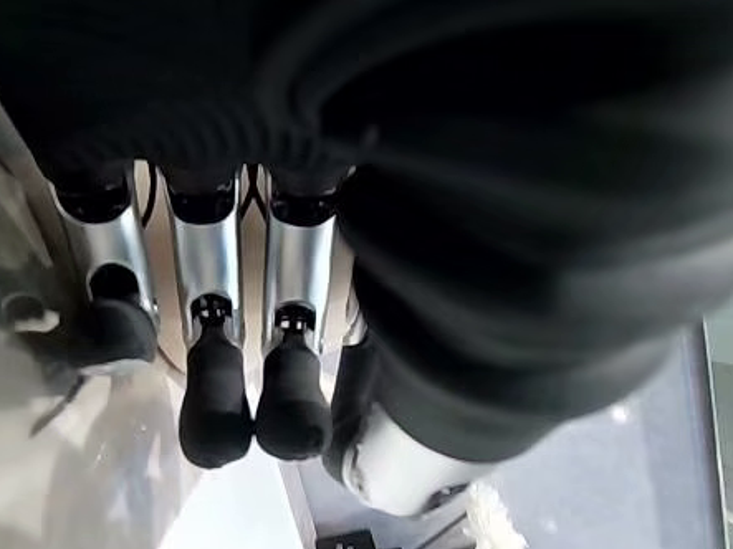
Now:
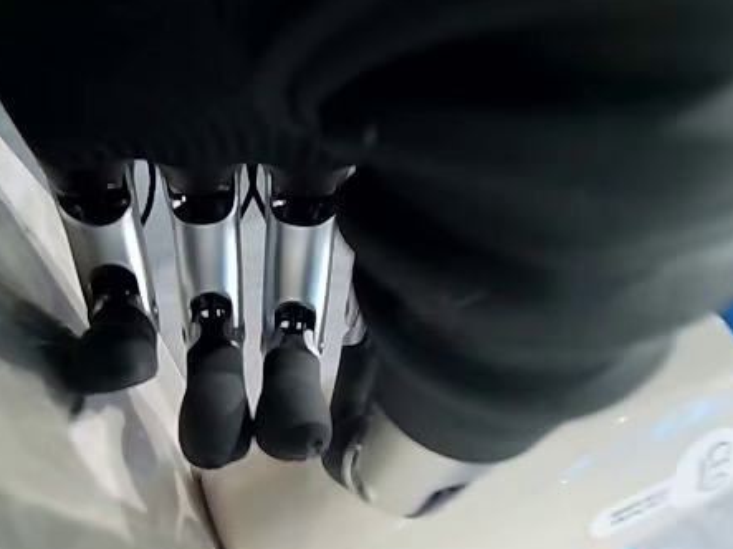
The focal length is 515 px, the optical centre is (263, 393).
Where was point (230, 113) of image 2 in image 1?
on the gripper
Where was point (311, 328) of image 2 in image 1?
on the gripper
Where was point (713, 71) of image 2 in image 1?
on the gripper
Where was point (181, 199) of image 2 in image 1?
on the gripper
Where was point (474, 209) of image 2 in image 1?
on the gripper
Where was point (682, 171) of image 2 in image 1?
on the gripper
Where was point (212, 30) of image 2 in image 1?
on the gripper
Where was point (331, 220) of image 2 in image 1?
on the gripper
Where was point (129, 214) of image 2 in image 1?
on the gripper
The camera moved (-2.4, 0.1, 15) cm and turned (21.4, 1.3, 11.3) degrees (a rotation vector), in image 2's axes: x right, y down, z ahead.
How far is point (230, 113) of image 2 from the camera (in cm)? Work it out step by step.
Match in image 1: it moves with the camera, so can't triangulate
Depth by eye ≈ 6.6 cm
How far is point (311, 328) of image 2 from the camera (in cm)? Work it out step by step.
Match in image 1: it moves with the camera, so can't triangulate
Depth by eye ≈ 14.3 cm
